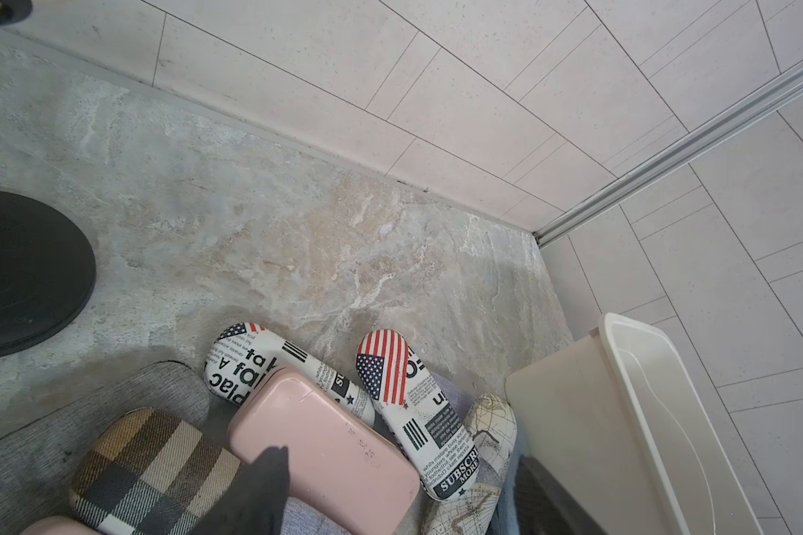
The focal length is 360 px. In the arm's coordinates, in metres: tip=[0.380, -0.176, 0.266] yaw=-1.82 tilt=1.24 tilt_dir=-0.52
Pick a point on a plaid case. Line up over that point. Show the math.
Plaid case: at (152, 472)
Spot straight below the gripper: (184, 524)
Offset right in the image ≈ -0.036 m
Offset up in the image ≈ 0.019 m
Image right, in the arm's axes = (cos(yaw), sin(yaw)) = (cos(-1.82), sin(-1.82)) = (-0.247, -0.969)
Image up, in the arm's axes = (-sin(yaw), cos(yaw)) = (0.969, -0.247)
Move = offset right × image right + offset up × image up = -0.036 × (-0.247, -0.969) + 0.019 × (0.969, -0.247) = (0.027, 0.030) m
Target = tip + move = (0.380, -0.176) + (0.027, 0.030) = (0.407, -0.146) m
Distance to move = √(0.027² + 0.030²) = 0.040 m
Lined up to begin with (within 0.02 m)? 0.040 ≥ 0.02, so no
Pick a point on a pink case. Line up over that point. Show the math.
Pink case: at (328, 451)
Spot straight below the gripper: (184, 524)
Offset right in the image ≈ 0.078 m
Offset up in the image ≈ 0.045 m
Image right, in the arm's axes = (cos(yaw), sin(yaw)) = (cos(-1.82), sin(-1.82)) = (-0.247, -0.969)
Image up, in the arm's axes = (-sin(yaw), cos(yaw)) = (0.969, -0.247)
Move = offset right × image right + offset up × image up = 0.078 × (-0.247, -0.969) + 0.045 × (0.969, -0.247) = (0.024, -0.087) m
Target = tip + move = (0.380, -0.176) + (0.024, -0.087) = (0.404, -0.263) m
Distance to move = √(0.024² + (-0.087)²) = 0.090 m
Lined up to begin with (within 0.02 m)? 0.090 ≥ 0.02, so no
